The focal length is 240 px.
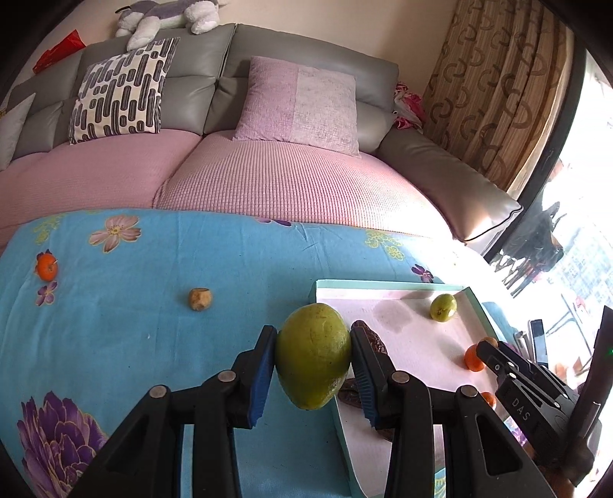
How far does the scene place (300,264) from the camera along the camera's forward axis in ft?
1.021

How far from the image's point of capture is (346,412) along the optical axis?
0.626 feet

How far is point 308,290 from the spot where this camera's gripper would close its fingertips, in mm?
157

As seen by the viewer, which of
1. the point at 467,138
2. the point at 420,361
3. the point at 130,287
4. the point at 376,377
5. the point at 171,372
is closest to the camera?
the point at 376,377

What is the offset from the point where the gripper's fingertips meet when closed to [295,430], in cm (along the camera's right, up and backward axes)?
(-1.3, -10.4, -4.0)

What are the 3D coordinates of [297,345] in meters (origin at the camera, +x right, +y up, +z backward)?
(-0.006, -0.033, -0.099)

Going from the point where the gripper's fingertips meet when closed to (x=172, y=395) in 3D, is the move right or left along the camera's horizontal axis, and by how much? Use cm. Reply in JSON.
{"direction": "left", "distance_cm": 5.0}

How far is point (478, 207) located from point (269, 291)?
25.52 inches

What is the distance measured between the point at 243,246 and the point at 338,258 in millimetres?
134

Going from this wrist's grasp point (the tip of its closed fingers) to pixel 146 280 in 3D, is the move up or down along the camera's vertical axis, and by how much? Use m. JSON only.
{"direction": "up", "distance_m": 0.023}

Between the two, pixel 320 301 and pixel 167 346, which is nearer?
pixel 167 346

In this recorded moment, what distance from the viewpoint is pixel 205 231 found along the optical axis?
0.988 ft

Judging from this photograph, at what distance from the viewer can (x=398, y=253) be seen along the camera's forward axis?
0.396 m

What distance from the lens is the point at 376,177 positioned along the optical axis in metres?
0.596

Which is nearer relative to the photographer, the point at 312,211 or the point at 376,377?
the point at 376,377

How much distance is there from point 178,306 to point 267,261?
0.126m

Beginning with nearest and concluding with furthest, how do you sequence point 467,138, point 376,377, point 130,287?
1. point 376,377
2. point 130,287
3. point 467,138

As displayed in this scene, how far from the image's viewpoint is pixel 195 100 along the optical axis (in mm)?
612

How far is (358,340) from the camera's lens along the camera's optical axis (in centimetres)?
10.2

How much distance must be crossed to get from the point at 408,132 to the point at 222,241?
0.981 meters

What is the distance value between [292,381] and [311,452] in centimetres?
12.3

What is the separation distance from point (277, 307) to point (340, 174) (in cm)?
40.4

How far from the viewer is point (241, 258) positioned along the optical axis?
0.289m

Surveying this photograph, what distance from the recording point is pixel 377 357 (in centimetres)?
8.8

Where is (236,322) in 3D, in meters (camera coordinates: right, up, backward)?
(-0.076, -0.054, -0.231)

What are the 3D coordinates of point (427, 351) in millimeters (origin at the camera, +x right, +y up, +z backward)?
(151, -105, -264)

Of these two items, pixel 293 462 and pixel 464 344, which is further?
pixel 464 344
